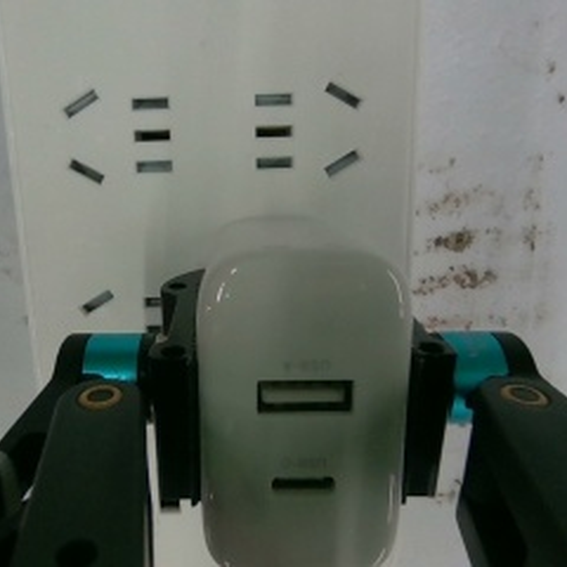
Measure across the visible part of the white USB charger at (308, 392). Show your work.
Physical span ≈ 3.1 cm
Edge pixels: (199, 392), (407, 392)
Span in the image = 407 - 199 = 208 px
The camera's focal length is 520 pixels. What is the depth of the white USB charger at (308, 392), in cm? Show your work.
Distance = focal length · physical span / span in the image = 520 · 3.1 / 208 = 7.8 cm
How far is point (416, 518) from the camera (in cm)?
15.8
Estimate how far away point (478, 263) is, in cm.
14.1
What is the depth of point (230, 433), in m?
0.078
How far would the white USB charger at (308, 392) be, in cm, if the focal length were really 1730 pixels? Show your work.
Distance = focal length · physical span / span in the image = 1730 · 3.1 / 208 = 25.8 cm
